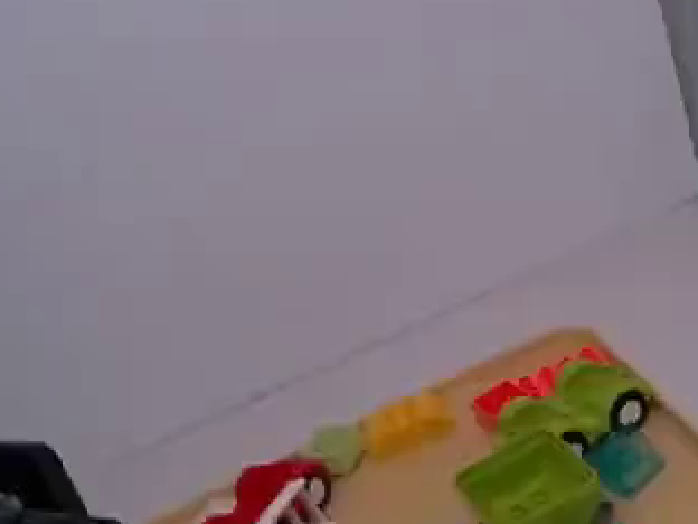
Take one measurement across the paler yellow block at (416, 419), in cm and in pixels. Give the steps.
Physical size ≈ 6.1 cm
Edge pixels: (365, 440), (446, 407)
Size in pixels = √((446 − 365)² + (440 − 407)²) = 87 px
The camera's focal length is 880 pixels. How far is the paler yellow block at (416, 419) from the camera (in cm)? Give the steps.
Distance = focal length × physical size / size in pixels = 880 × 6.1 / 87 = 61.7 cm
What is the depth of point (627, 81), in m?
0.730
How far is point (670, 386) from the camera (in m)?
0.579
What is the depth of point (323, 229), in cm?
72.0
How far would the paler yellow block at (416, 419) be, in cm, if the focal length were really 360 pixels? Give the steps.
Distance = focal length × physical size / size in pixels = 360 × 6.1 / 87 = 25.2 cm
